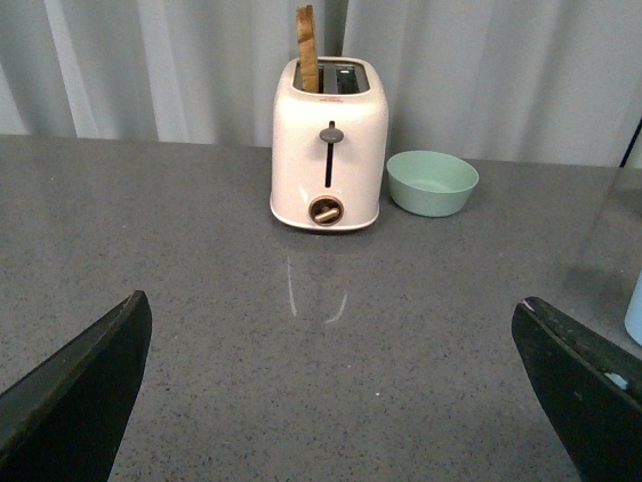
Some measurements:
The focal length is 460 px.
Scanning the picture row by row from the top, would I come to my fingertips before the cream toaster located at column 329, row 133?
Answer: No.
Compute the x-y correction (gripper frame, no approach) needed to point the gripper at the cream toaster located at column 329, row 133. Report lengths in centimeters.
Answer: Move 3 cm right and 9 cm down.
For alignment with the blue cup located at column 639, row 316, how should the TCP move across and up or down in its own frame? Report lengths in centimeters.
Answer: Go 31 cm right and 22 cm down.
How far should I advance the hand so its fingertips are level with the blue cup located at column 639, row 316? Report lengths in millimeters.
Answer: I'd say 233 mm.
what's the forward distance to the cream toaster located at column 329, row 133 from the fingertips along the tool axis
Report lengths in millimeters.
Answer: Something like 363 mm.
